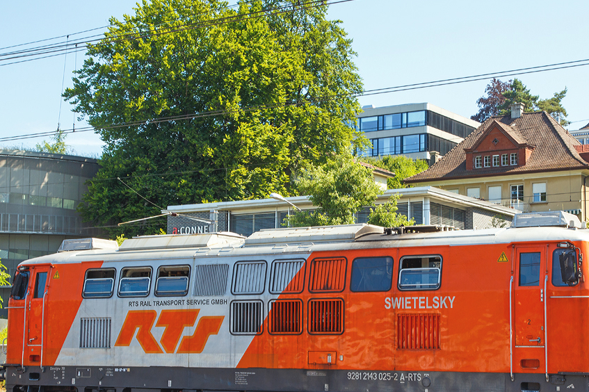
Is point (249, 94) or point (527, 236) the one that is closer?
point (527, 236)

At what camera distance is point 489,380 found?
1402cm

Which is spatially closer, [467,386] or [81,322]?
[467,386]

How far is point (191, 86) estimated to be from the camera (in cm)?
4570

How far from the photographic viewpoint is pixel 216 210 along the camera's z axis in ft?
137

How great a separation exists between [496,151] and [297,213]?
2853 centimetres

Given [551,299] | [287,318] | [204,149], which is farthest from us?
[204,149]

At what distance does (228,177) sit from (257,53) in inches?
297

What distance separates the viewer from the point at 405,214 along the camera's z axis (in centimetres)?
3840

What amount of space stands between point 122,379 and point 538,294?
384 inches

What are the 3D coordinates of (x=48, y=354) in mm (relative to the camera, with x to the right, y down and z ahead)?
(-6039, 3887, 18975)

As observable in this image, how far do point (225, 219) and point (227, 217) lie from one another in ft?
0.64

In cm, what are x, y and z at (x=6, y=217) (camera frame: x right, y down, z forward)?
(-1885, 141, 5107)

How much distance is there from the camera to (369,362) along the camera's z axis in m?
15.2

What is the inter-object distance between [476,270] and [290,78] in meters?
35.6

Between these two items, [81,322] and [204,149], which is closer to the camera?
[81,322]

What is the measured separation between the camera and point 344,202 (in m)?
29.8

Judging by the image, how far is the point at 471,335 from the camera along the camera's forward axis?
14.3 m

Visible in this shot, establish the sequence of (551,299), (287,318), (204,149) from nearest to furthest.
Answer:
(551,299), (287,318), (204,149)

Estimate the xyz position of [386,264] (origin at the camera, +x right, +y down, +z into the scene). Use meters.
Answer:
(1.85, 1.38, 15.37)

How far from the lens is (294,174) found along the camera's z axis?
160 feet

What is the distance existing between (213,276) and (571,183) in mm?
43169

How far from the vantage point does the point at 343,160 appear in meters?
34.3
